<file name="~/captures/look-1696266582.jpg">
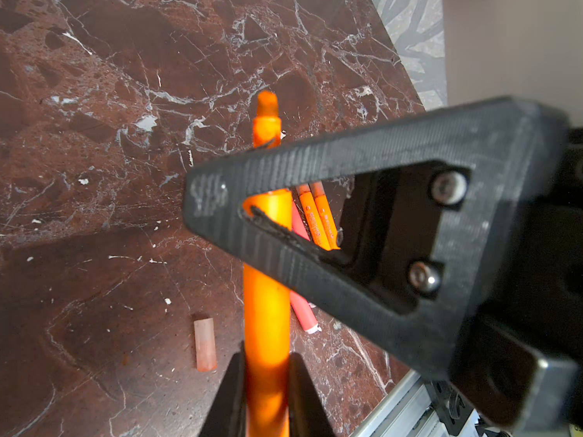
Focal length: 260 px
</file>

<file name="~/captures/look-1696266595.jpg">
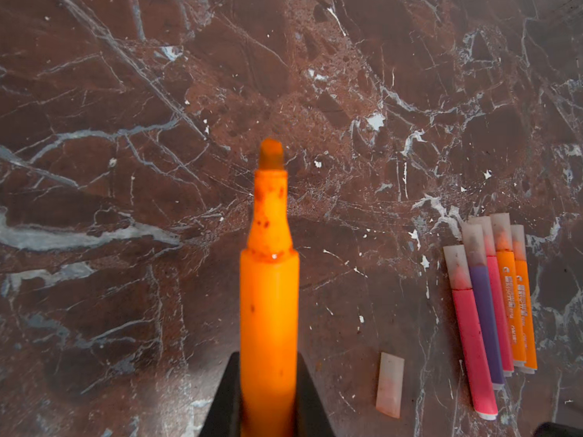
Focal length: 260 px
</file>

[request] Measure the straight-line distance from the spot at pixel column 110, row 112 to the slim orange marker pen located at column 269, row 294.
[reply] Around 150 mm
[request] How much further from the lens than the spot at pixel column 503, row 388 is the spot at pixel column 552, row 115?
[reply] Around 142 mm
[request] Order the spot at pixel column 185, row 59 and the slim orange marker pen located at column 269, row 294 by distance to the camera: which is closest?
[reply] The slim orange marker pen located at column 269, row 294
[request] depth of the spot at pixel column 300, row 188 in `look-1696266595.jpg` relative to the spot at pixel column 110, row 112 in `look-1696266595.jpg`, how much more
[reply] Around 51 mm
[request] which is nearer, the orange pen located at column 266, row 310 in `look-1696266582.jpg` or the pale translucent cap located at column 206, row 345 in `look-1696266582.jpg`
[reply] The orange pen
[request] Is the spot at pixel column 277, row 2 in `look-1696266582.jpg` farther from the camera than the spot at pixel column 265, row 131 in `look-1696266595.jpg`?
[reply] Yes
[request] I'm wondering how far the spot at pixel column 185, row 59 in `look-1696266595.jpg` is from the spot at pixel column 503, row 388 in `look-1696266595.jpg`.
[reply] Around 375 mm
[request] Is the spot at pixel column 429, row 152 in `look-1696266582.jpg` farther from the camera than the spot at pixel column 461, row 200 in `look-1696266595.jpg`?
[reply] No
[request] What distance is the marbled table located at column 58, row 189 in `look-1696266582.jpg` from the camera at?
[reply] Around 188 mm
